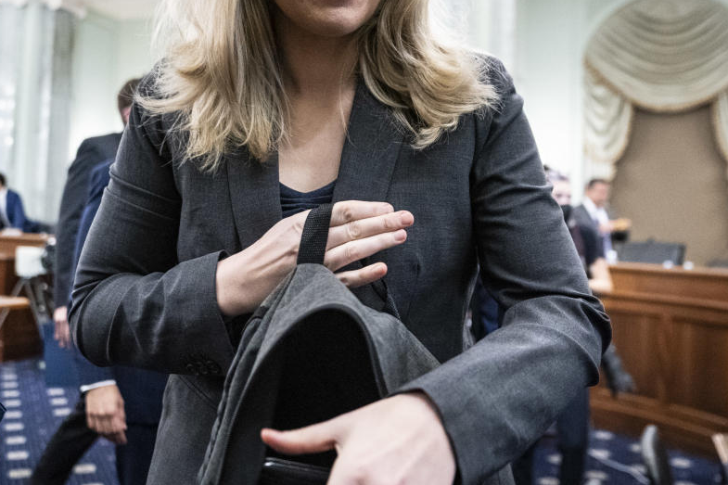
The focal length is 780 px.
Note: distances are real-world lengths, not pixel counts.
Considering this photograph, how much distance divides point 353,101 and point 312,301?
1.23 ft

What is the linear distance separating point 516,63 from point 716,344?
4676mm

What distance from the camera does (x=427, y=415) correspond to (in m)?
0.53

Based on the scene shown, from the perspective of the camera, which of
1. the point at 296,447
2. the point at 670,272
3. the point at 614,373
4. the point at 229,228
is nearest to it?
the point at 296,447

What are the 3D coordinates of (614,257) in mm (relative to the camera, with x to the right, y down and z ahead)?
(2075, 117, 6546)

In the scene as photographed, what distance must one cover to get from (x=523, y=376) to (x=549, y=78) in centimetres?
1030

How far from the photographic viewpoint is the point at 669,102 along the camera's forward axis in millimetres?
9958

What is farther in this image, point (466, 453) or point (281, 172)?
point (281, 172)

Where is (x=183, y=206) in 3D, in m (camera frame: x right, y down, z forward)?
(-0.20, -0.04, 0.85)

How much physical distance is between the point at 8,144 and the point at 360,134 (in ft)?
35.3

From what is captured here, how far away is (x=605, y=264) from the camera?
161 inches

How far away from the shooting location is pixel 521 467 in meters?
3.15

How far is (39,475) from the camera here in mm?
3139

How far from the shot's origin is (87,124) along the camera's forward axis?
40.4ft

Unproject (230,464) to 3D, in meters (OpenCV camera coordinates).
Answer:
(-0.09, 0.15, 0.55)

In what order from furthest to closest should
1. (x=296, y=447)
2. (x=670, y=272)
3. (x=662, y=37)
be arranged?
(x=662, y=37) → (x=670, y=272) → (x=296, y=447)

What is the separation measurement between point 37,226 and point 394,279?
931cm

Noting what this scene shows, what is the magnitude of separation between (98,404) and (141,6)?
11081mm

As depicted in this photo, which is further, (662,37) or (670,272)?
(662,37)

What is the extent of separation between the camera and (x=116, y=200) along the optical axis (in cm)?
86

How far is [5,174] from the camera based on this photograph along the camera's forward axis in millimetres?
10385

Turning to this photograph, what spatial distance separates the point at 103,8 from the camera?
12.1 m

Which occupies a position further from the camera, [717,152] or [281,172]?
[717,152]
